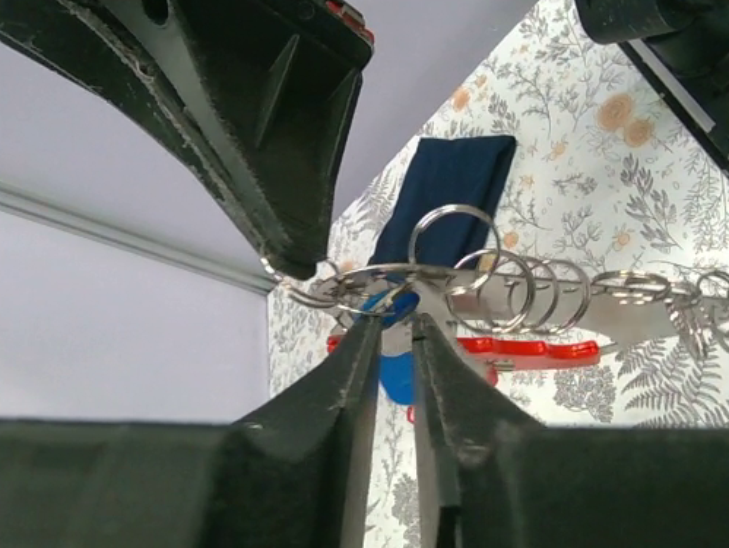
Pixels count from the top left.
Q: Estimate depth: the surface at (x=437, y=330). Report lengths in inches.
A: 5.1
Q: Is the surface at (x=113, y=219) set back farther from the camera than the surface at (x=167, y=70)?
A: yes
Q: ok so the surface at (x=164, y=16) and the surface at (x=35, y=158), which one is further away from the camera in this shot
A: surface at (x=35, y=158)
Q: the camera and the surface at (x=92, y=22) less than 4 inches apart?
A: no
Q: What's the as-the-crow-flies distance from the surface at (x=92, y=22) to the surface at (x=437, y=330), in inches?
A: 5.1
